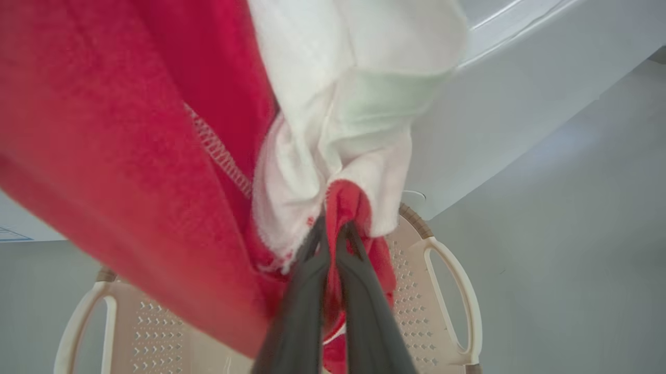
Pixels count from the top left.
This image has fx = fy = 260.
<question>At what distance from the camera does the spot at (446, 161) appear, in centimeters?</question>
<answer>~21.4 centimeters</answer>
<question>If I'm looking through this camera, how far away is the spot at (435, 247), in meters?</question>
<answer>~0.267 meters</answer>
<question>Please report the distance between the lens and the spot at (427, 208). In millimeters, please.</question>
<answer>~315 millimeters</answer>
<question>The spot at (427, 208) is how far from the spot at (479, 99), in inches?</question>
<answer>~6.9 inches</answer>
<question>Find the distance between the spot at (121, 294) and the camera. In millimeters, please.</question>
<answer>~207 millimeters</answer>
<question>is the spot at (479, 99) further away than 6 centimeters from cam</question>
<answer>yes</answer>
